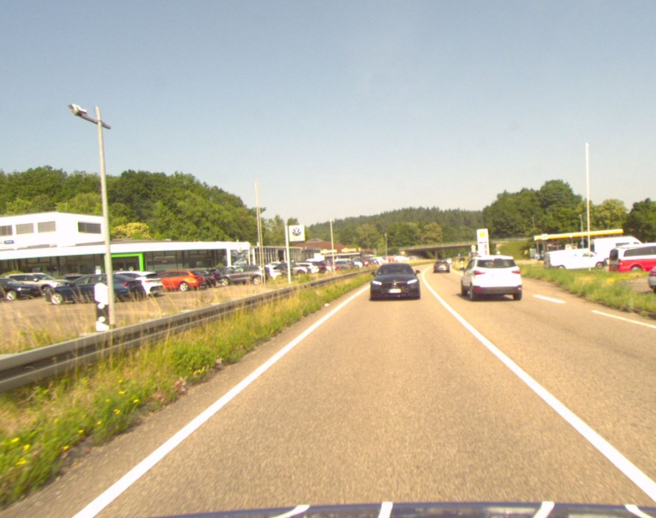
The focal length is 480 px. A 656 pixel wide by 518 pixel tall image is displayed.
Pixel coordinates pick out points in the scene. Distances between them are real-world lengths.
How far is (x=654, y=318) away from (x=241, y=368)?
30.5 ft

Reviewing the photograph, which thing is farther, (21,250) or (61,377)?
(21,250)

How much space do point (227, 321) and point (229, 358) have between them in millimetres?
2041

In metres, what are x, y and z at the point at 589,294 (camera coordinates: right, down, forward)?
(9.47, 1.28, 15.92)

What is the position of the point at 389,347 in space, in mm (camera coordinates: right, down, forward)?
(1253, 1701, 9004)

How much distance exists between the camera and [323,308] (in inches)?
620

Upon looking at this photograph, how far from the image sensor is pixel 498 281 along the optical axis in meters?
13.9

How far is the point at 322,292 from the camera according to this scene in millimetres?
19581

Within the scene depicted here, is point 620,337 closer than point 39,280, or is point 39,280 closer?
point 620,337

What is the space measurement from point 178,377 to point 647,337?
28.4 ft

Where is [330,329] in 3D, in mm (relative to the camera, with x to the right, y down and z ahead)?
(163, 1738, 11806)

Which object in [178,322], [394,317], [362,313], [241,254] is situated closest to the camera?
[178,322]

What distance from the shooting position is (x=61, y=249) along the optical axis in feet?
193

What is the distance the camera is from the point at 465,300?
18.1 metres

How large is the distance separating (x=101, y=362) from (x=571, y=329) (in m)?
9.23

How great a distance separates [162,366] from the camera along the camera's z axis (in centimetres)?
624

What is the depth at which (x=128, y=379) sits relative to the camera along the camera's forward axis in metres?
5.53

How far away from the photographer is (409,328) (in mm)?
11283

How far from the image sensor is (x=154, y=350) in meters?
6.52

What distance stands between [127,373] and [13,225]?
78.1m

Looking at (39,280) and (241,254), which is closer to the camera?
(39,280)

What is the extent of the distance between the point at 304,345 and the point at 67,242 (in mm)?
71673

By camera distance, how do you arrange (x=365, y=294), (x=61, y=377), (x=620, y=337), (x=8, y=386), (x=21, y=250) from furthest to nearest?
1. (x=21, y=250)
2. (x=365, y=294)
3. (x=620, y=337)
4. (x=61, y=377)
5. (x=8, y=386)
